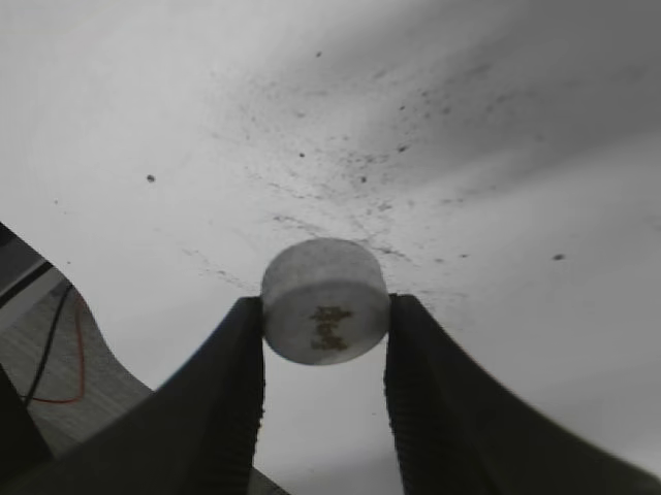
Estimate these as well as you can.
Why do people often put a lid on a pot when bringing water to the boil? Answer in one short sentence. The lid traps heat, so the water boils sooner.
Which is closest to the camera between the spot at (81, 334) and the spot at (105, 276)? The spot at (105, 276), I think.
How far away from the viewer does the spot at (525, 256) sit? Depth: 17.1 cm.
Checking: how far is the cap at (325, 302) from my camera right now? Somewhere near 11.3 cm.
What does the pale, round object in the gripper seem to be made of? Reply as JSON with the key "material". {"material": "plastic"}
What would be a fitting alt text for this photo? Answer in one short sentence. A dark gripper holds a small, pale object with a brown mark above a speckled white surface.
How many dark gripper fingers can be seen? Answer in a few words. Two fingers
